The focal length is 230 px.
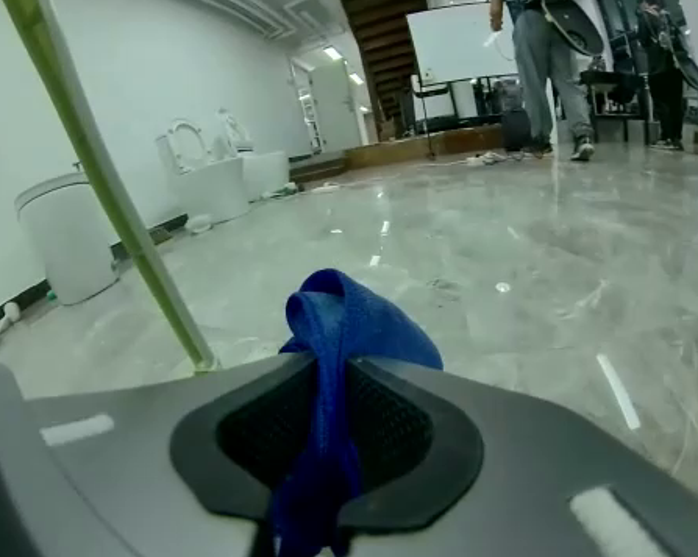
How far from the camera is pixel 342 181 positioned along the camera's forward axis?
6.112 ft

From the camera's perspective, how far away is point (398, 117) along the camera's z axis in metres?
4.099

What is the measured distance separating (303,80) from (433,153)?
3410 millimetres

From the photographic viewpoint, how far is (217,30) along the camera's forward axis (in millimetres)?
1589

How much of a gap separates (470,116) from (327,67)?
3.145 m

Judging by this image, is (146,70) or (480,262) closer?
(480,262)

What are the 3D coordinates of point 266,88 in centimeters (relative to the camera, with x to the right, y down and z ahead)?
(-118.8, -272.2, 259.7)

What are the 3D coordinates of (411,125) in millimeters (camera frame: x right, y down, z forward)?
(1224, -2830, 3788)

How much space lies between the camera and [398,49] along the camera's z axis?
9.312 feet

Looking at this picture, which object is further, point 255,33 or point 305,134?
point 305,134

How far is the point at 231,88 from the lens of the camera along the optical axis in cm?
201.9

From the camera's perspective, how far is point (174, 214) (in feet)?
5.394

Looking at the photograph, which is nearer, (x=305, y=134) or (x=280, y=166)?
(x=280, y=166)

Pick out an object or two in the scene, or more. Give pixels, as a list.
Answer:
- long pale green handle (85, 144)
- blue cloth (347, 315)

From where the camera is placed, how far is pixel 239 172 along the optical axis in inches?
52.56

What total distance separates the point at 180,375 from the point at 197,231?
1.199 meters

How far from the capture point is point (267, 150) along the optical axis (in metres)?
2.780

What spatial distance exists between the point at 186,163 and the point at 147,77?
3.442 feet
